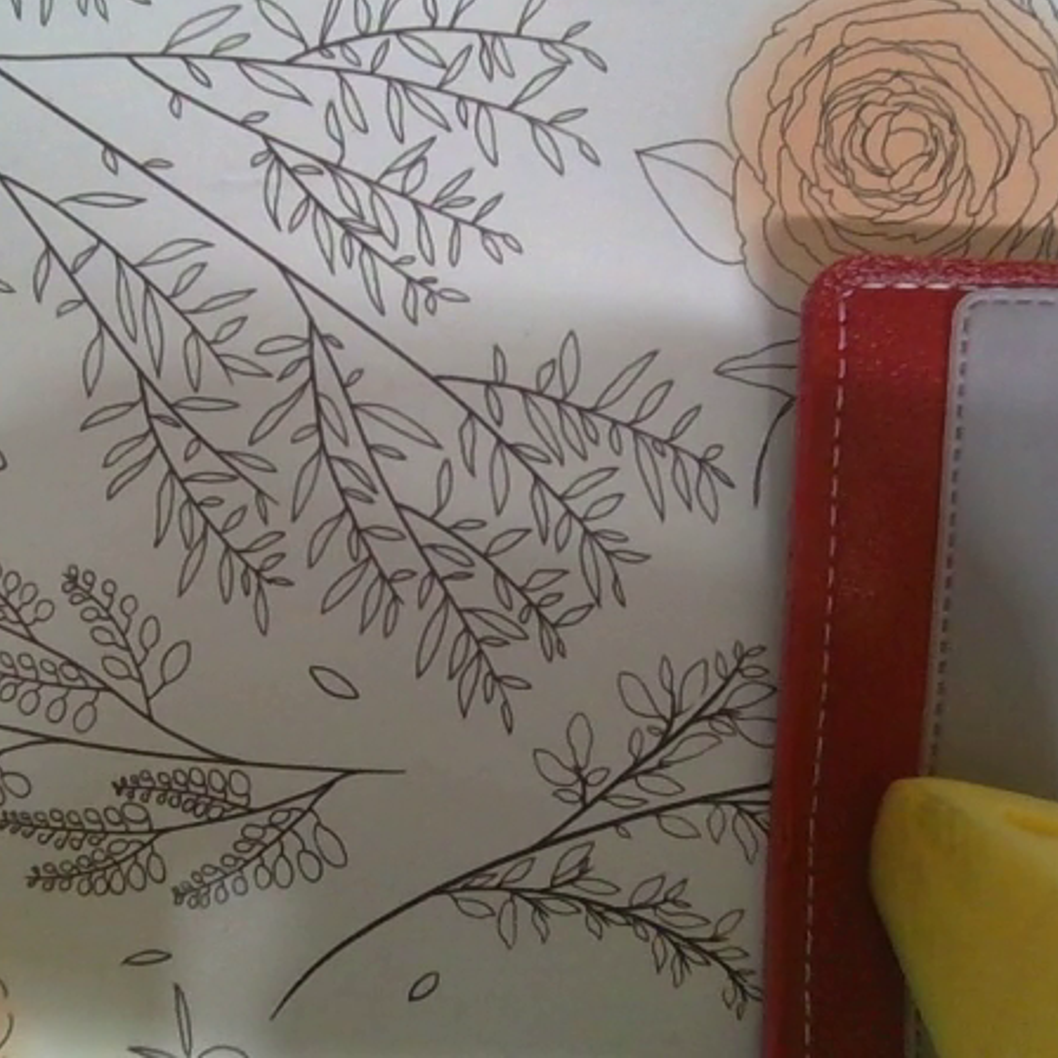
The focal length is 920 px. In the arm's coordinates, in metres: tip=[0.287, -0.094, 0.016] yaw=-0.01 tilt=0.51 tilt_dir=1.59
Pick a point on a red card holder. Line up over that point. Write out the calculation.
Red card holder: pixel (879, 315)
Spot straight below the gripper: (425, 815)
Gap right in the picture ≈ 0.045 m
Gap up in the picture ≈ 0.051 m
Picture right, in the arm's axes = (cos(yaw), sin(yaw)) = (cos(-0.01), sin(-0.01)) = (1.000, -0.010)
Picture up, in the arm's axes = (-sin(yaw), cos(yaw)) = (0.010, 1.000)
Move = gap right × picture right + gap up × picture up = 0.045 × (1.000, -0.010) + 0.051 × (0.010, 1.000) = (0.046, 0.051) m
New position = tip + move = (0.287, -0.094) + (0.046, 0.051) = (0.333, -0.043) m
Distance to move = √(0.046² + 0.051²) = 0.069 m
Already lined up (within 0.02 m)? 0.069 ≥ 0.02, so no
